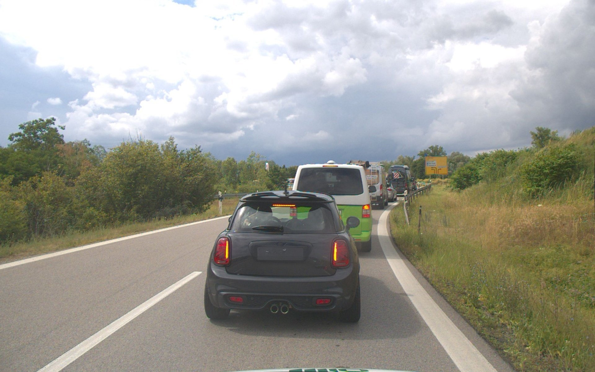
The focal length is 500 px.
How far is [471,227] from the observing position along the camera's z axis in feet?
55.5

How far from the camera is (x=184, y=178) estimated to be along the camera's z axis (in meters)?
32.9

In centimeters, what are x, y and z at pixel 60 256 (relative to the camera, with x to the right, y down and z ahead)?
(-511, 147, 1056)

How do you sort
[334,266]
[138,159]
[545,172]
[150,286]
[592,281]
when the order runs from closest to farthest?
[334,266] < [150,286] < [592,281] < [545,172] < [138,159]

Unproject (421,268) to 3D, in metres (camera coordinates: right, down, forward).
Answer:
(2.22, 1.51, 9.31)

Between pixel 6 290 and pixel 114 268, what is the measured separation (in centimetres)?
208

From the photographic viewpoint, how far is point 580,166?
23.8 meters

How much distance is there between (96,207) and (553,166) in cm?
2218

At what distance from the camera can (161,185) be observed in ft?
96.9

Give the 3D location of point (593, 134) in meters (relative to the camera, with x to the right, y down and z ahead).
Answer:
(20.74, -3.29, 35.67)

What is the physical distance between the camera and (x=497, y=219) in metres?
16.0

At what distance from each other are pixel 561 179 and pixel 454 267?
57.3ft

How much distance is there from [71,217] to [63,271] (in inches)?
532

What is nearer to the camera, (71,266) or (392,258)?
(71,266)

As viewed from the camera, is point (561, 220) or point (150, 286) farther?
point (561, 220)

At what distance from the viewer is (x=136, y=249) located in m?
11.7

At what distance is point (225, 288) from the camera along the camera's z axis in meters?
5.29

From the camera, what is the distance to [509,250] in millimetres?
12538

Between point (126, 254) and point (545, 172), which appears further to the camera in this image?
point (545, 172)

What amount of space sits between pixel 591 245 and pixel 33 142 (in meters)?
73.6

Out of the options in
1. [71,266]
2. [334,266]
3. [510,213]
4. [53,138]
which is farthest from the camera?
[53,138]

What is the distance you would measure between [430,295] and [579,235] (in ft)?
20.4

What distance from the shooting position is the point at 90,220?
2237 cm
